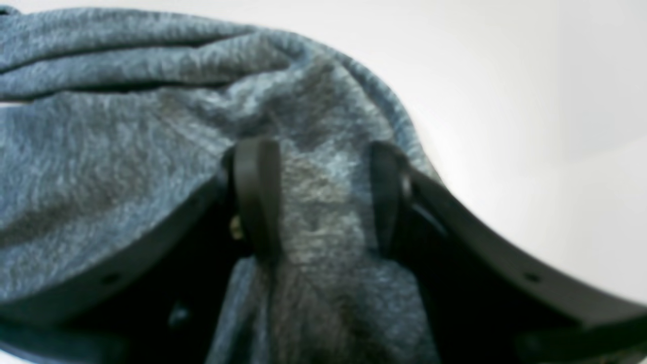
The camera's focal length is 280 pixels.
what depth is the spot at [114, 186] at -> Somewhere near 11.3 cm.
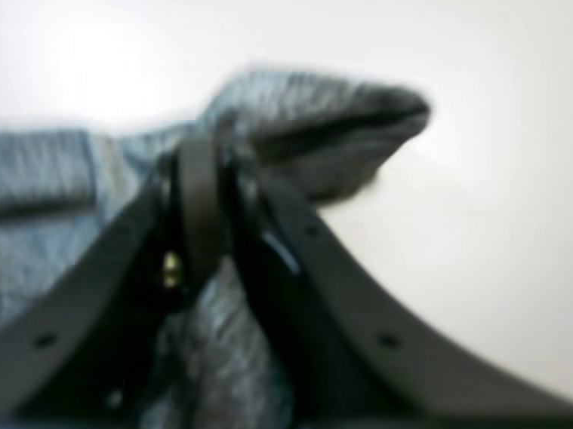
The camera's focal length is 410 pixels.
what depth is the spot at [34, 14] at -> Somewhere near 17.7 cm.
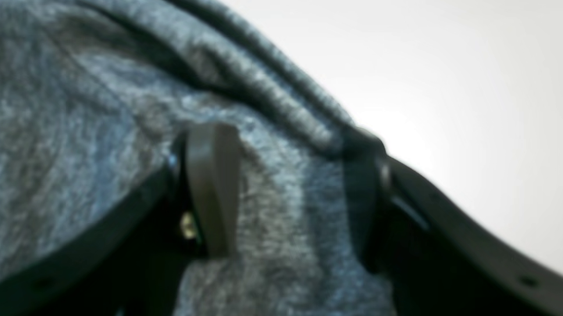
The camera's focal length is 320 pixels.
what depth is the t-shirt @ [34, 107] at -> Somewhere near 12.0 cm.
